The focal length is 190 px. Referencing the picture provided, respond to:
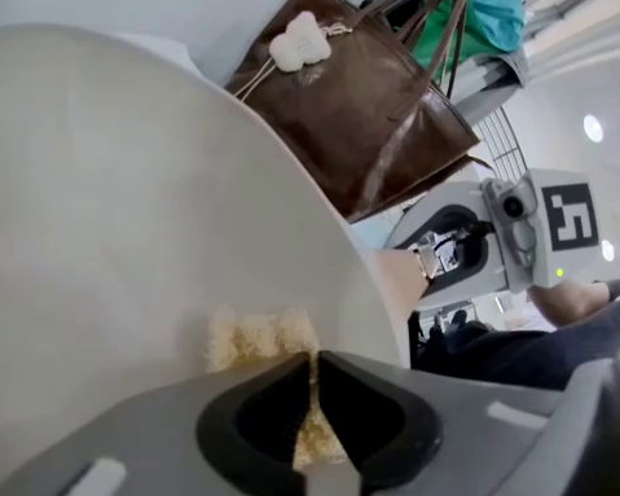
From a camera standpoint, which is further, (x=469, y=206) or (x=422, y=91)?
(x=422, y=91)

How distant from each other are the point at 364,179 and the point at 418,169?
8.5 centimetres

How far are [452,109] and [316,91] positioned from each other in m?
0.196

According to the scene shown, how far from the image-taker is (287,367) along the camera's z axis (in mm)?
86

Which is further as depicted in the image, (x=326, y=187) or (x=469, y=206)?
(x=326, y=187)

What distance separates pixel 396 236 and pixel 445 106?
9.28 inches

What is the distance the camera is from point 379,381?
6.4 cm

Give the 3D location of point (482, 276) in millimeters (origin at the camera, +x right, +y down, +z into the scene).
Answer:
(143, 22, 130)

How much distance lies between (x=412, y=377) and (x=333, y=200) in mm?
272

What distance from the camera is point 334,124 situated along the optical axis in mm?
249

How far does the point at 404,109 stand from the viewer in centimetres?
22.3

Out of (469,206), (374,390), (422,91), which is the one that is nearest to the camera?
(374,390)

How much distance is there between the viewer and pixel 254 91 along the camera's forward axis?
237 mm

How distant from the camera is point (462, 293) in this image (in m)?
0.132

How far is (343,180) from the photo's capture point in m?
0.285

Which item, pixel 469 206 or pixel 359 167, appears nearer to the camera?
pixel 469 206

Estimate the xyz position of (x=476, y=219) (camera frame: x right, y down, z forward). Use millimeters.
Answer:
(144, -26, 138)

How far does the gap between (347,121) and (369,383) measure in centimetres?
29.2

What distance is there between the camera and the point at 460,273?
0.452 feet

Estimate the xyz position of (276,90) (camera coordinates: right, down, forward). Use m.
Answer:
(-0.047, -0.226, 0.235)

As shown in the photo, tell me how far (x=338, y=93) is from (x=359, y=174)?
0.117m

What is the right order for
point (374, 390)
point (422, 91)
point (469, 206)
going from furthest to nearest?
point (422, 91)
point (469, 206)
point (374, 390)

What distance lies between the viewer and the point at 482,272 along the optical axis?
130 millimetres
